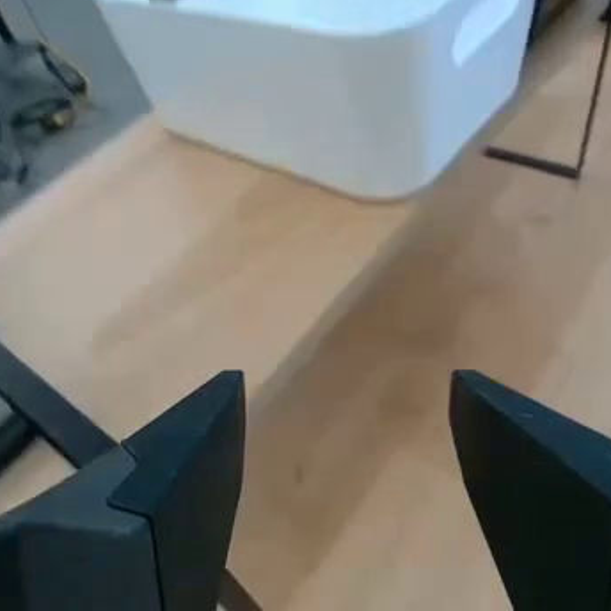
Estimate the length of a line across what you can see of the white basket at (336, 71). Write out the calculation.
Actual span: about 19.5 cm
Edge pixels: (142, 85), (515, 85)
Span in the image = 515 - 142 = 373 px
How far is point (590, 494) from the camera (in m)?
0.06
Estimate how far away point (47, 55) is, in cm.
311.8
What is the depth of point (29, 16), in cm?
357.2
